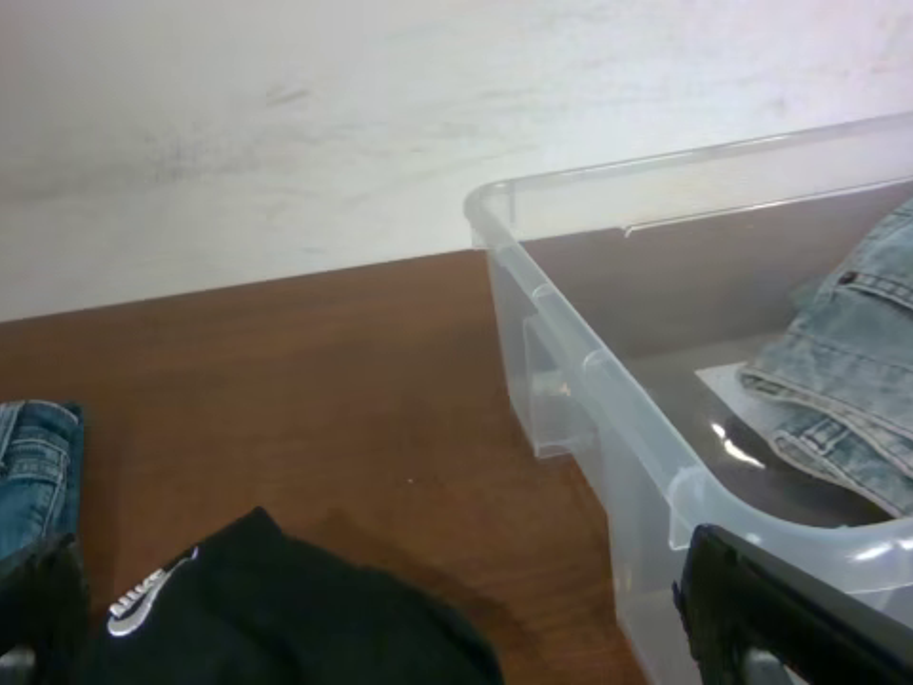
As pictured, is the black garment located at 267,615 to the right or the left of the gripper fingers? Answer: left
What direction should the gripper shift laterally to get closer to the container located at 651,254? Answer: right
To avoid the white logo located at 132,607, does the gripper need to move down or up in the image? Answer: up
